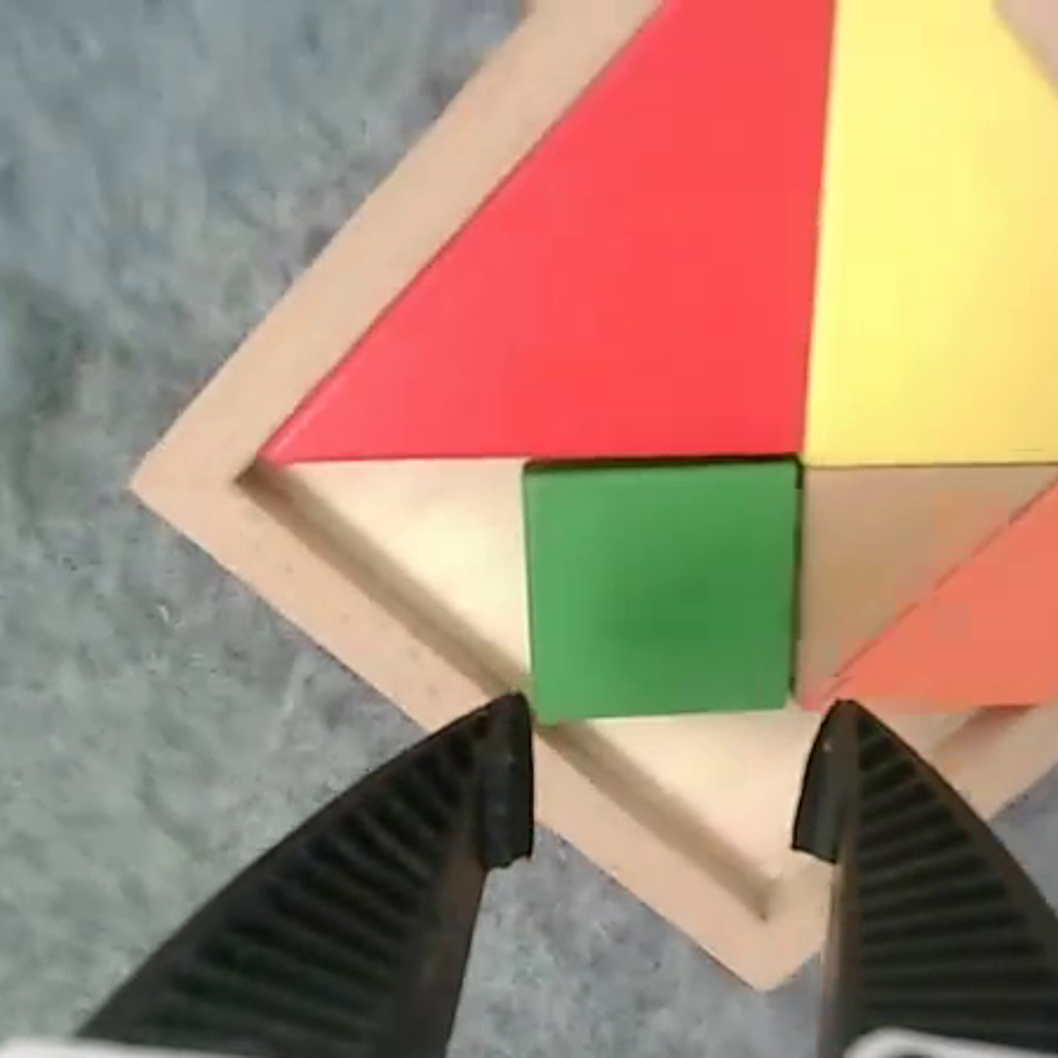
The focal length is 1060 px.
[request] how wide would u say the green square located at (664, 591) is
(in centimeters)
[reply] 3.6
[request] Determine the distance from the red triangle located at (619, 262) to the yellow triangle located at (1019, 262). (in centimeters)
[reply] 4.9
